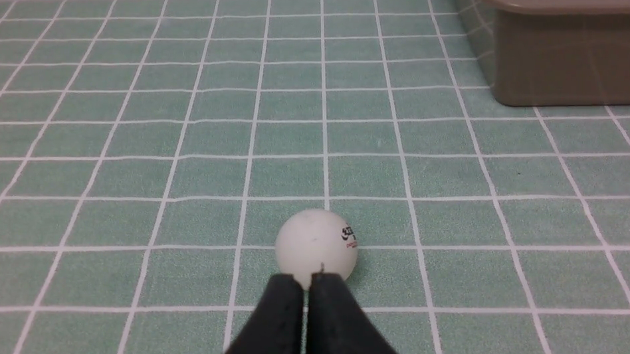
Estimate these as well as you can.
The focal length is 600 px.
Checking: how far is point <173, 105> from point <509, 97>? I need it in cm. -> approximately 22.1 cm
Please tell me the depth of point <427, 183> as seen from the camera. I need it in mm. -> approximately 342 mm
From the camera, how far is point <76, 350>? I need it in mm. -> approximately 259 mm
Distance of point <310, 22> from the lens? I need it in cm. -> approximately 49.5 cm
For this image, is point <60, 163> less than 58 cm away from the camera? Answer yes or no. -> yes
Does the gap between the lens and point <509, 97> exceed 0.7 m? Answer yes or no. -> no
